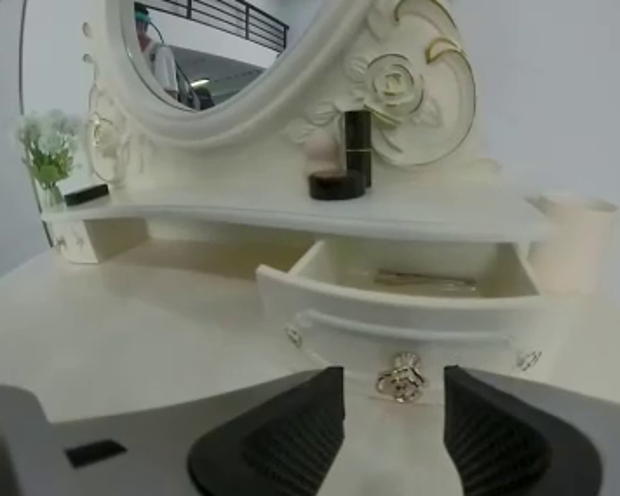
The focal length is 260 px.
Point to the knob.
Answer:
(401,376)

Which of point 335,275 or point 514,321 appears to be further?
point 335,275

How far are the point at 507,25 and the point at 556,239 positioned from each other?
225 mm

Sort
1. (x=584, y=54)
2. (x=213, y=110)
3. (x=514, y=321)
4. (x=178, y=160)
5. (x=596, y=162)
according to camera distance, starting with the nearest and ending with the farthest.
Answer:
(x=514, y=321), (x=584, y=54), (x=596, y=162), (x=213, y=110), (x=178, y=160)

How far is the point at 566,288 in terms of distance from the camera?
0.159m

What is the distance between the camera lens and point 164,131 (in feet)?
1.177

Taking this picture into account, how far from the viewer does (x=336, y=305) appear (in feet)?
0.405

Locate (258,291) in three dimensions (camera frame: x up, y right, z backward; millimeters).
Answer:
(-44, -53, -275)

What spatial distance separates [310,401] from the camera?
8.7cm

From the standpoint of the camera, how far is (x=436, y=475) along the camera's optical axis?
0.095 meters

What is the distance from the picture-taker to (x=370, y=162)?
0.783 ft

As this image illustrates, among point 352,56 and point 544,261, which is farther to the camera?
point 352,56

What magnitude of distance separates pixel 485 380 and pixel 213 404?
9.9 centimetres

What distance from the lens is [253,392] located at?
0.301 ft

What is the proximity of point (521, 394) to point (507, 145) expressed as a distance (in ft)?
0.853

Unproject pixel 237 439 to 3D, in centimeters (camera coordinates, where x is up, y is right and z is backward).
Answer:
(-5.0, -2.2, -6.3)

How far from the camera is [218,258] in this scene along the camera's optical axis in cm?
35.7

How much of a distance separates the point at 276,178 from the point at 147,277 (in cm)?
21.3
